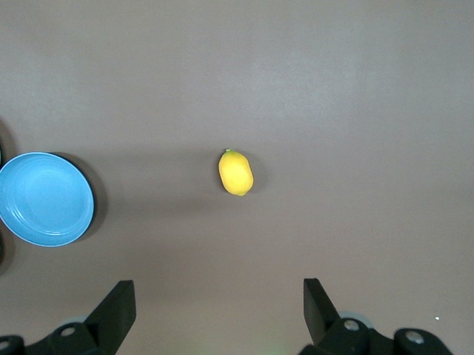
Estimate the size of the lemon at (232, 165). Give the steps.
Actual span ~ 9.2 cm
Edge pixels: (227, 149), (243, 195)
Apparent span = sqrt((243 - 227)**2 + (195 - 149)**2) = 49 px
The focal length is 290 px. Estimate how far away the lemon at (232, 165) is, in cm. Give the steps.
Depth = focal length * actual span / apparent span = 290 * 9.2 / 49 = 54.4 cm
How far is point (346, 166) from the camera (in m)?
0.581
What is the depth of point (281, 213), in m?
0.602
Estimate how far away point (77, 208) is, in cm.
59.1
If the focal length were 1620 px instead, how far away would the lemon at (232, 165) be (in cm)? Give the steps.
Depth = focal length * actual span / apparent span = 1620 * 9.2 / 49 = 304.2 cm
